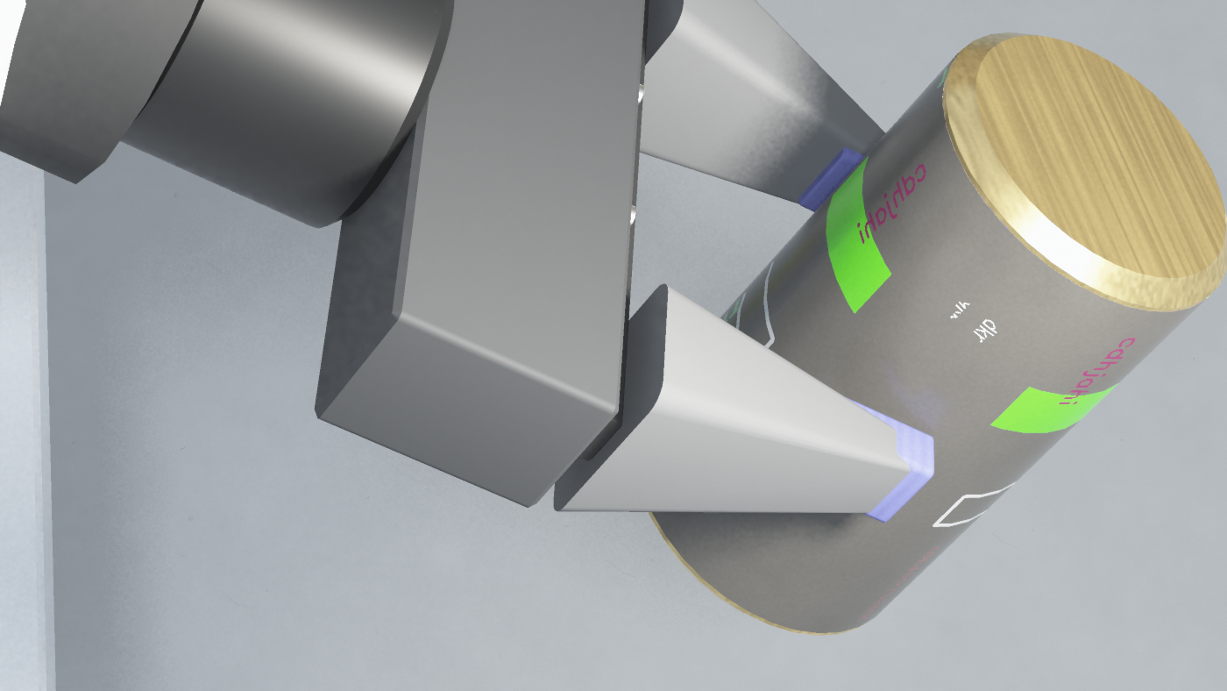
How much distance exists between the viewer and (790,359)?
690 millimetres

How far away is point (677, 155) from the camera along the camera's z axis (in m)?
0.724

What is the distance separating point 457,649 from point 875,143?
104.4 cm

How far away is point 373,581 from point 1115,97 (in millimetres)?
1110

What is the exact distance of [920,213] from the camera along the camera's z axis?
26.04 inches

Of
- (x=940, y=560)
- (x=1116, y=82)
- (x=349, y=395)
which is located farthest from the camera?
(x=940, y=560)

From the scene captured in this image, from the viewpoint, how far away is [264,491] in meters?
1.784

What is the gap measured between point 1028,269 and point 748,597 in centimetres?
10.5

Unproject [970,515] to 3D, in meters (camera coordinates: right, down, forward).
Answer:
(0.071, 0.034, 0.707)

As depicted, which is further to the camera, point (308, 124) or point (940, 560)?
point (940, 560)

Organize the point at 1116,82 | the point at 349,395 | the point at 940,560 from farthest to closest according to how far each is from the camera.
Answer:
the point at 940,560, the point at 1116,82, the point at 349,395

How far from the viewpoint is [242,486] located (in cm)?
178.6

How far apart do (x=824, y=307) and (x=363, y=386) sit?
0.104 m

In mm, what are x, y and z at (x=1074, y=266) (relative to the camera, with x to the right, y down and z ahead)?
(84, -14, 648)

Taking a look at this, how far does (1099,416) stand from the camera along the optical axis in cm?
181.8

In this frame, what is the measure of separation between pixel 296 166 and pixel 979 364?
0.133m

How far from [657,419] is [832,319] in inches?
2.42

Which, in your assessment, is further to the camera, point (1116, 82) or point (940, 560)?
point (940, 560)

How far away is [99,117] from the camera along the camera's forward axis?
62.4 cm

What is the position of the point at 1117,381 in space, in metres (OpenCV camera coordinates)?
(0.097, 0.007, 0.681)

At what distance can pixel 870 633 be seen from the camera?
1.753 metres

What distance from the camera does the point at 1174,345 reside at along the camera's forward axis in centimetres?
184.0

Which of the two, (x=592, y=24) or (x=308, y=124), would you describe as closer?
(x=308, y=124)
